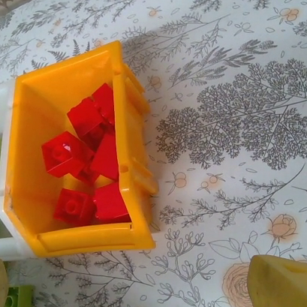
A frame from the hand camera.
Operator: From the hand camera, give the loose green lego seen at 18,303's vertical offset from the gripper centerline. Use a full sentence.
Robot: Relative to where the jaws point in the wrist view, the loose green lego seen at 18,303 is 18.1cm down.
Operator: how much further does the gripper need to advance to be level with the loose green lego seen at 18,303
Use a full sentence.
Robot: The along-axis distance from the fingertips to the loose green lego seen at 18,303 works out to 13.3cm.
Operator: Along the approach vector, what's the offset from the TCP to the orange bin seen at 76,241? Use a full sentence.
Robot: Only counting the approach direction, the orange bin seen at 76,241 is forward of the fingertip plane by 13.6cm.
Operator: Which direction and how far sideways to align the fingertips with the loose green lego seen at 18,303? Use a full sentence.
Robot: In the left-right direction, the loose green lego seen at 18,303 is displaced from the claw by 10.5cm left.
